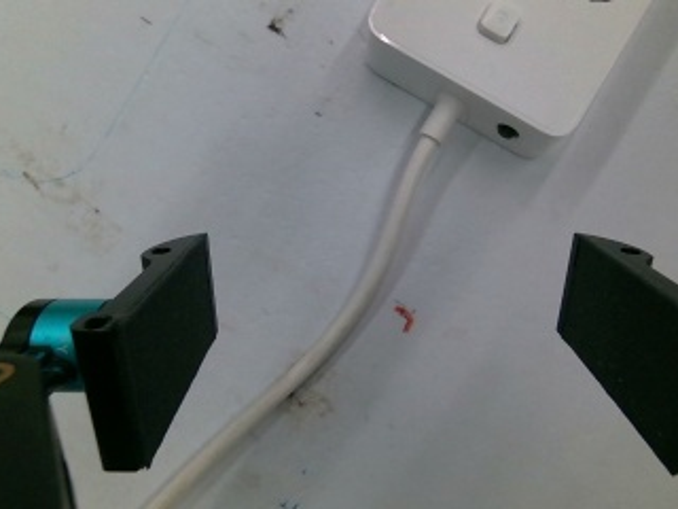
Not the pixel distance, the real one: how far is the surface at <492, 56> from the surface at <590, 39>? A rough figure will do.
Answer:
Around 4cm
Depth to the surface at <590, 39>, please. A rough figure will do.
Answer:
Around 16cm
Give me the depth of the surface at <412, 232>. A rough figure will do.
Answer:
Around 19cm
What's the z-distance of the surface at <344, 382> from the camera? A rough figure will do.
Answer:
Around 19cm
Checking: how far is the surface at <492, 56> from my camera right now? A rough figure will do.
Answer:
Around 16cm
